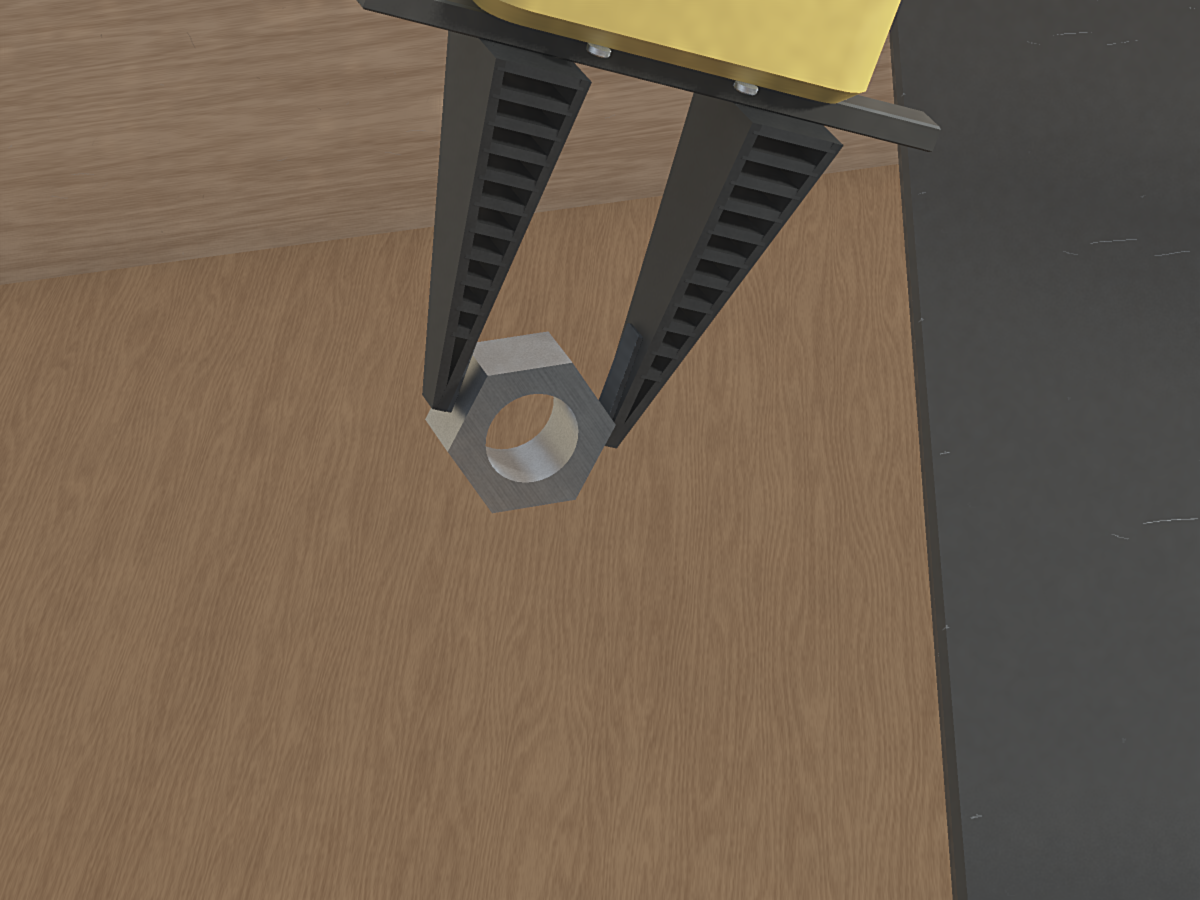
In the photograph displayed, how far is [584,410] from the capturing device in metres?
0.953

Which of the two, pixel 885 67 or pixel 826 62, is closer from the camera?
pixel 826 62

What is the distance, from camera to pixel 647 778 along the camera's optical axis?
8.172 feet

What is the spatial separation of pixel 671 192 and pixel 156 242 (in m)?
2.406

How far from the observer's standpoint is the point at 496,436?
2981 millimetres

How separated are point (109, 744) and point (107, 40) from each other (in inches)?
33.29

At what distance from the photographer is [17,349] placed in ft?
10.458

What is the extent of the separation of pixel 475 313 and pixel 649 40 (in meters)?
0.068

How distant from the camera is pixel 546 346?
0.955 meters

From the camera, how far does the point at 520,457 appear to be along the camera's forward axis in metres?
0.967

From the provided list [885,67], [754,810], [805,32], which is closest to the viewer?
[805,32]

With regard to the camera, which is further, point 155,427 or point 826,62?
point 155,427

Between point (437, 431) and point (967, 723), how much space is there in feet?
0.459

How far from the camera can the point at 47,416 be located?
3061 millimetres

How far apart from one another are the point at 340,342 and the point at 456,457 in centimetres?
222.3

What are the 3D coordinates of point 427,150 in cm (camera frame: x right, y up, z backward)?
(-12.8, 22.2, -336.5)

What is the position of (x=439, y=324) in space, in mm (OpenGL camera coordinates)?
(-33, 26, -941)

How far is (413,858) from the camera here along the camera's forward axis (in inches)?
95.13

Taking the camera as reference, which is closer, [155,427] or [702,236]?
[702,236]

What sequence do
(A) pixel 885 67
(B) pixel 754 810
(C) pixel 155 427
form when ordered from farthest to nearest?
1. (A) pixel 885 67
2. (C) pixel 155 427
3. (B) pixel 754 810

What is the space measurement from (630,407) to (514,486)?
0.030 m

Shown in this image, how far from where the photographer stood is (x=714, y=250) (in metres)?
0.944

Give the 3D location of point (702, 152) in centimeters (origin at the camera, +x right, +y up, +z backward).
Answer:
(2.1, 6.2, -94.7)
